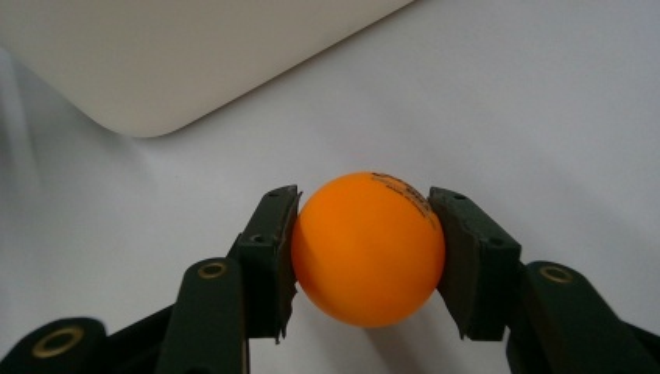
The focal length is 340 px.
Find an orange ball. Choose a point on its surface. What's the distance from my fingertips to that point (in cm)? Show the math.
Where the fingertips would meet: at (356, 206), depth ≈ 11.2 cm
Orange ball: at (366, 248), depth ≈ 6.6 cm
Ahead = object depth - fingertip depth = 6.6 - 11.2 = -4.6 cm
Right of the fingertips ≈ -0.2 cm
Down from the fingertips ≈ 0.5 cm
Total distance = √(ahead² + right² + down²) = √((-4.6)² + (-0.2)² + 0.5²) = 4.6 cm
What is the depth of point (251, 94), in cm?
18.6
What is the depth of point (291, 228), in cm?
7.7
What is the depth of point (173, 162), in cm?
17.1
